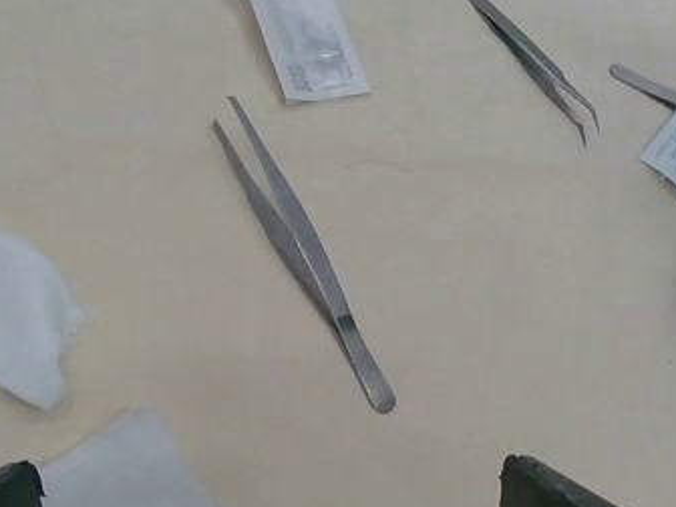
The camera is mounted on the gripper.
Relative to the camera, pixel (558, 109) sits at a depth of 0.41 meters.
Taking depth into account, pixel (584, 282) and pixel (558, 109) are 0.10 meters apart.
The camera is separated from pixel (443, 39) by 0.40 meters.
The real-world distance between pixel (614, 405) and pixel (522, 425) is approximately 0.05 meters.
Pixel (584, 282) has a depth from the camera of 0.35 meters.
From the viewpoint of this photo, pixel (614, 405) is 0.32 meters away.
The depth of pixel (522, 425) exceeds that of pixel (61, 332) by 0.05 meters.
